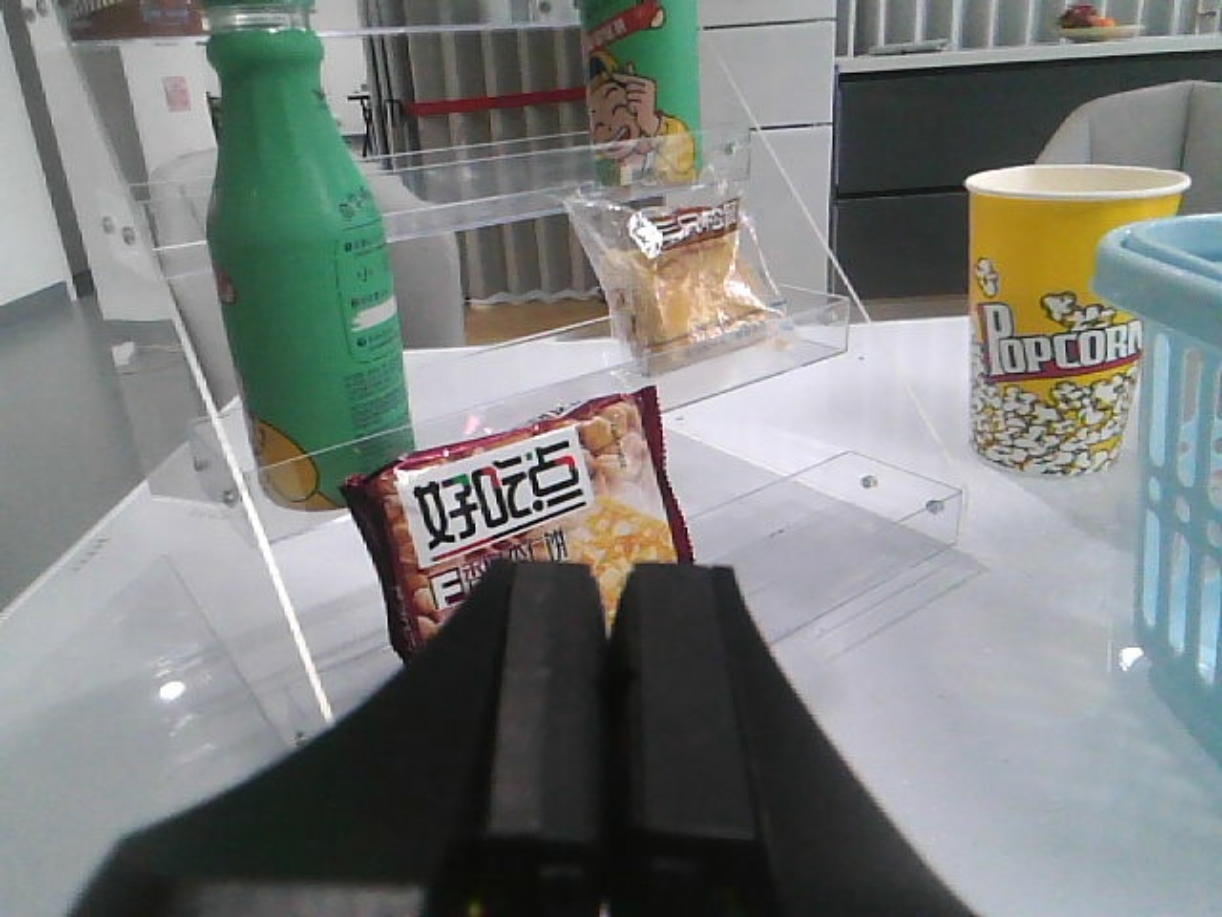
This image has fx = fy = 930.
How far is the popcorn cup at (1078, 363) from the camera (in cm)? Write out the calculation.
Real size ≈ 19.7 cm
Edge pixels: (1078, 165), (1078, 474)
Size in pixels = 474 − 165 = 309 px
Depth = focal length × real size ÷ size in pixels = 930 × 19.7 ÷ 309 = 59.3 cm
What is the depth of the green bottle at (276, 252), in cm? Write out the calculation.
Real size ≈ 6.4 cm
Edge pixels: (213, 264), (384, 234)
Size in pixels = √((384 − 213)² + (264 − 234)²) = 174 px
Depth = focal length × real size ÷ size in pixels = 930 × 6.4 ÷ 174 = 34.2 cm
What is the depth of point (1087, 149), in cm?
155.3
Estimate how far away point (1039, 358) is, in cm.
55.8
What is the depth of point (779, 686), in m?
0.089
